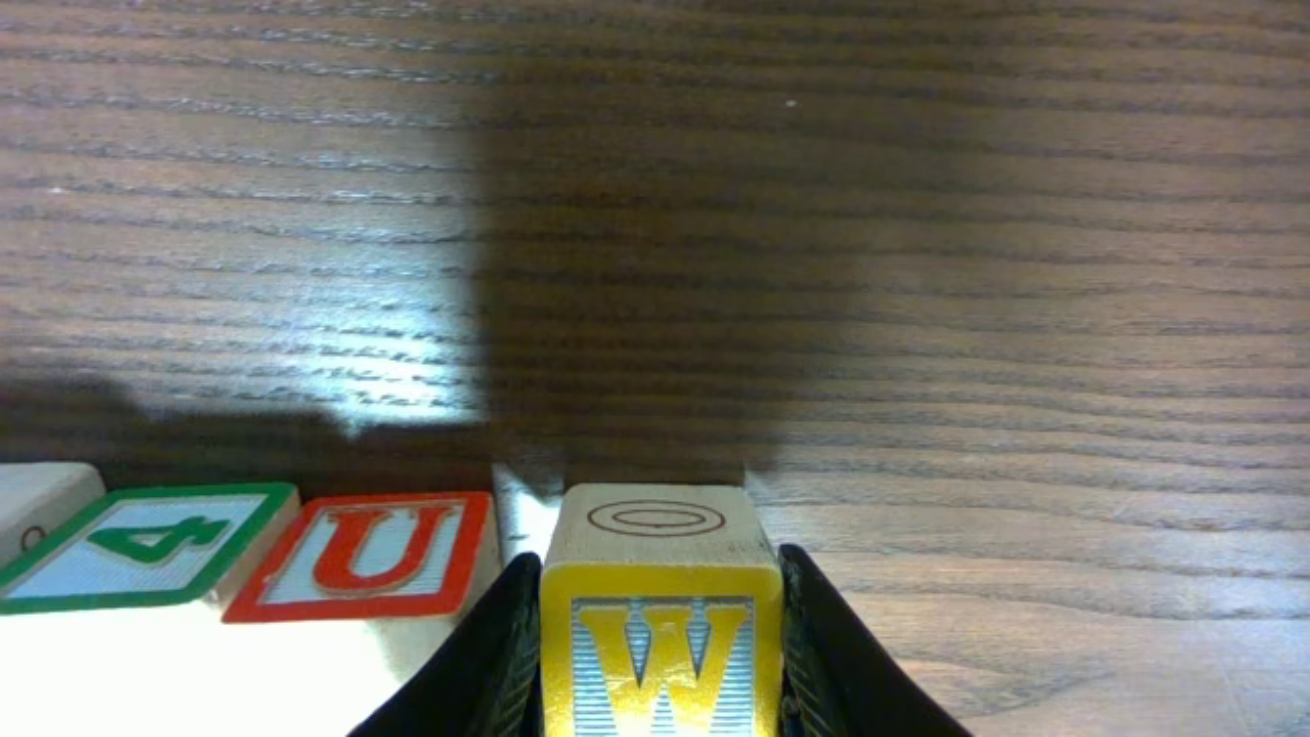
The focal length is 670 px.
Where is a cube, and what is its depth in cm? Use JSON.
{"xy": [662, 580], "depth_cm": 8.4}
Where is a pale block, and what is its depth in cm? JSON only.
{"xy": [48, 490], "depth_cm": 9.6}
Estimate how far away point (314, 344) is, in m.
0.099
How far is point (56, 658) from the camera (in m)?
0.080
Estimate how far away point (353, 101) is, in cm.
8.8
